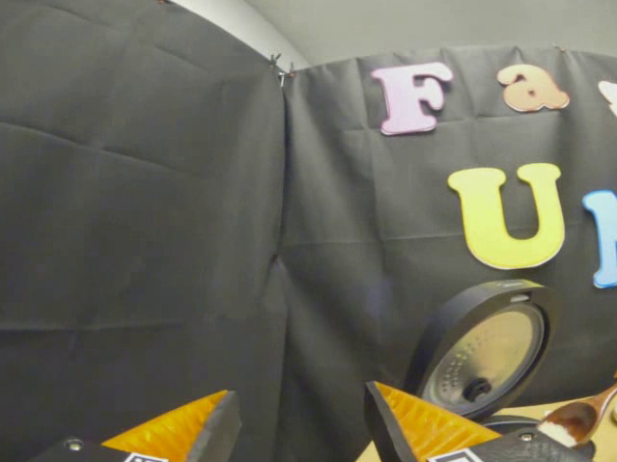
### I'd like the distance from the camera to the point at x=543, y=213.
about 67.4cm

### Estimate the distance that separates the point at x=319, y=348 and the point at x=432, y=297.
about 38.2cm

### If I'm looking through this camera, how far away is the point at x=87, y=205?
about 45.8cm

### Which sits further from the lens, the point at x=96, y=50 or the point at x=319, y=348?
the point at x=319, y=348

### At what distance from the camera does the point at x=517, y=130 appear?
about 75.5cm

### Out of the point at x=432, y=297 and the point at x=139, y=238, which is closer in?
the point at x=139, y=238

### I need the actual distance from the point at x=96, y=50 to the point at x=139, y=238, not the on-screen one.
about 51.9cm

